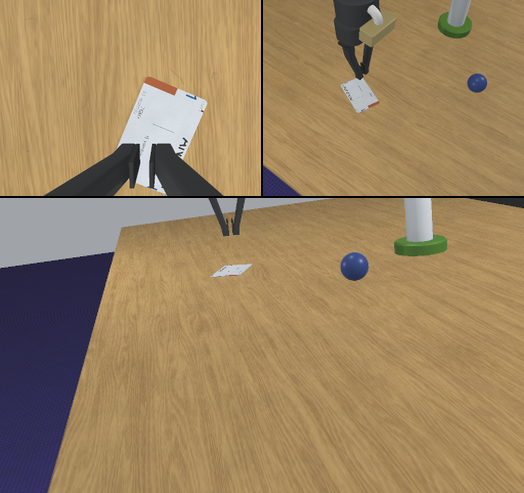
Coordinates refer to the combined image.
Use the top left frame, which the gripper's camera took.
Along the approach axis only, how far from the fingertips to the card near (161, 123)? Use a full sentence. Depth-wise, along the approach, the card near (161, 123) lies in front of the fingers by 0.064 m.
